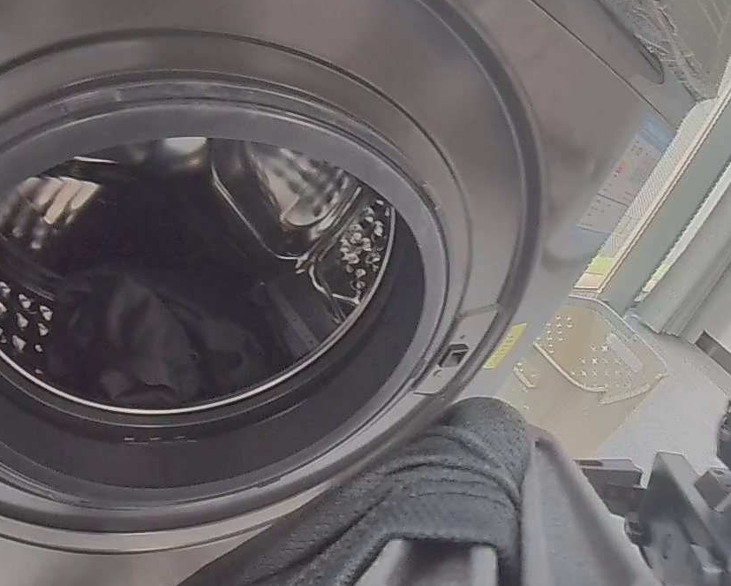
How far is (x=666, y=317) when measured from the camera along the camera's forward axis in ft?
5.834

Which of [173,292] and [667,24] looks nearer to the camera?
[667,24]

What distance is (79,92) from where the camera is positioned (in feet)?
0.493

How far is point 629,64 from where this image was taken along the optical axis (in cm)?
22.4

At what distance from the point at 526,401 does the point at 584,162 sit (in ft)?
1.749

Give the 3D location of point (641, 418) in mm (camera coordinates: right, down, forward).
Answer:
(847, 444, 1304)

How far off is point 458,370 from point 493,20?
0.296 metres

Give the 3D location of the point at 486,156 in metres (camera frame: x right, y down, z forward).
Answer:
(0.066, -0.076, 0.243)

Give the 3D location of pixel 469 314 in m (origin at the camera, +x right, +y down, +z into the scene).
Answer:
(0.078, 0.018, 0.352)

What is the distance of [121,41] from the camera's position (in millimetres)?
144

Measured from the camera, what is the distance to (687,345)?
1945mm

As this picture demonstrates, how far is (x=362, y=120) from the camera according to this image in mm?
203

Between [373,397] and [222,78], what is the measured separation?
0.269 metres

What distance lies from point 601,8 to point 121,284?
1.370 ft

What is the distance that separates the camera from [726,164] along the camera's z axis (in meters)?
1.426

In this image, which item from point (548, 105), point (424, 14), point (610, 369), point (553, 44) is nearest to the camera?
point (424, 14)

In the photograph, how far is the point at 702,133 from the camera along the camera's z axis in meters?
1.428

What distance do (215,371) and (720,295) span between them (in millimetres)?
2230

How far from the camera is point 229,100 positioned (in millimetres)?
172

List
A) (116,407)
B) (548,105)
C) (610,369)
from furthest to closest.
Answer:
(610,369), (116,407), (548,105)

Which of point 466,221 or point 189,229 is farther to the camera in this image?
point 189,229

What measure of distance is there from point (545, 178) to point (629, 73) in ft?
0.290

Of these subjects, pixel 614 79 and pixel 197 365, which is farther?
pixel 197 365
